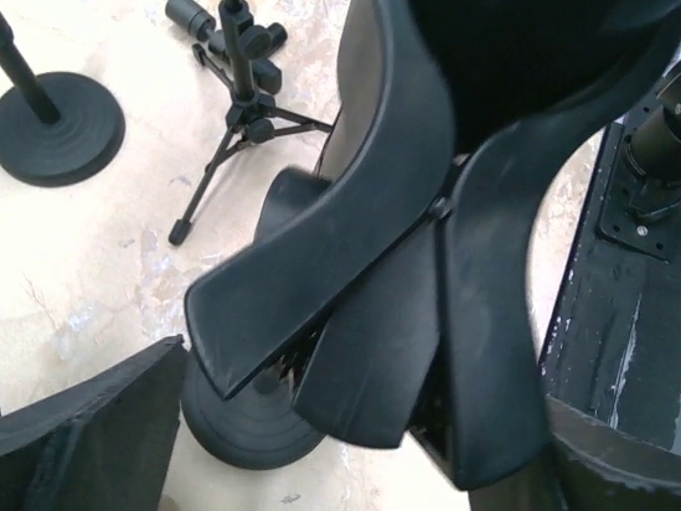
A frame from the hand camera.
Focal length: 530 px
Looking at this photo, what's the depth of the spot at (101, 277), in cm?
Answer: 42.5 cm
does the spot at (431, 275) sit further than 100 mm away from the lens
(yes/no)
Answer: no
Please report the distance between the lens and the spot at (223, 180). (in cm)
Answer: 46.4 cm
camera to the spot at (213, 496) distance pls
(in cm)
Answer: 37.3 cm
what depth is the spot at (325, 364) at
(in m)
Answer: 0.078 m
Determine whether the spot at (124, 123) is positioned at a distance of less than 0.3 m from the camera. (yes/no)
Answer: no
